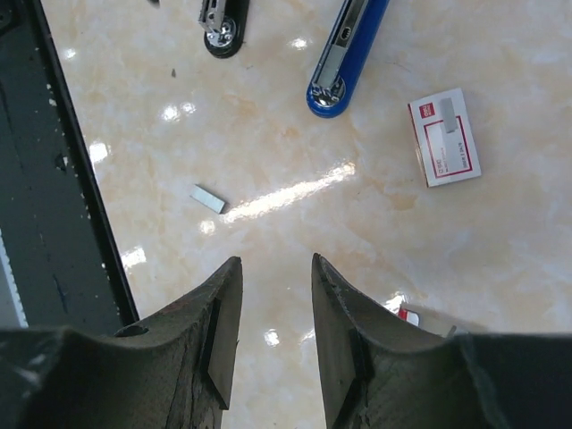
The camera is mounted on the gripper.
Let me know the depth of the surface at (496,294).
27.1 centimeters
depth of the surface at (80,189) relative to the surface at (413,48), how much more
8.2 centimeters
I'd like the distance from the camera to the surface at (362,235).
29.6 centimeters
Where along the depth axis is the surface at (204,206), counting from the camera?
33.2 centimeters
Is the surface at (46,162) less than 20 centimeters out from the lens?
no
